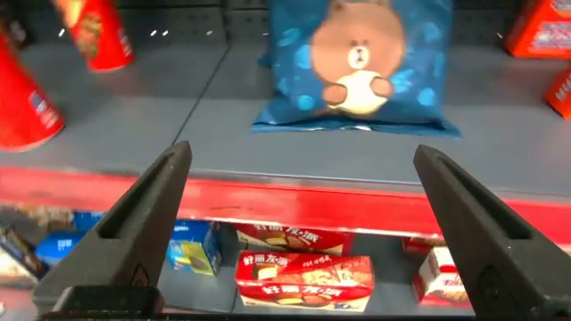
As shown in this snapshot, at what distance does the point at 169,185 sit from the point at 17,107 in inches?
12.18

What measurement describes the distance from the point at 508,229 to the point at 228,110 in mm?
308

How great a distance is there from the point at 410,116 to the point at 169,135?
0.824 ft

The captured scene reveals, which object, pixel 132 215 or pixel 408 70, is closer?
pixel 132 215

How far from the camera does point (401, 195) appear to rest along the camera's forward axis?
9.90 inches

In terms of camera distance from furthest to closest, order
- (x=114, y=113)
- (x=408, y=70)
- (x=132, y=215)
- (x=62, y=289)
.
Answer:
1. (x=114, y=113)
2. (x=408, y=70)
3. (x=132, y=215)
4. (x=62, y=289)

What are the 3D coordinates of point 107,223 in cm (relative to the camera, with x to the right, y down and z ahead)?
(-4.8, 1.7, 7.9)

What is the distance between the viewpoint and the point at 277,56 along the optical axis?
292mm

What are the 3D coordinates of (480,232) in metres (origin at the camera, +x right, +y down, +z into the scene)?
(0.054, 0.020, 0.082)

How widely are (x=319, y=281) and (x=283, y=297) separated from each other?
86 millimetres

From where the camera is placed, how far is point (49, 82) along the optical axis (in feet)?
1.388

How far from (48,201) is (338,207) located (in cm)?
29.9

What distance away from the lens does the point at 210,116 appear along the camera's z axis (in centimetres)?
34.3

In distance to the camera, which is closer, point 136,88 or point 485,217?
point 485,217

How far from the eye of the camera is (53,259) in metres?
0.549

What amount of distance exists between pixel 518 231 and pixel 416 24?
0.747 ft

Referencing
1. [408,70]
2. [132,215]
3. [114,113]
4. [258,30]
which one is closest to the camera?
[132,215]

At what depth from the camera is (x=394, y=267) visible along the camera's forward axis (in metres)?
0.598

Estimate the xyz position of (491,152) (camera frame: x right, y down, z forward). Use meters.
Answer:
(0.195, -0.007, 0.279)

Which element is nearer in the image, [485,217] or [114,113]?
[485,217]

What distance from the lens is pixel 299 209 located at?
0.880 feet

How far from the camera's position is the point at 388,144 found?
0.293m

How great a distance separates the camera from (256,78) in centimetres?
40.0
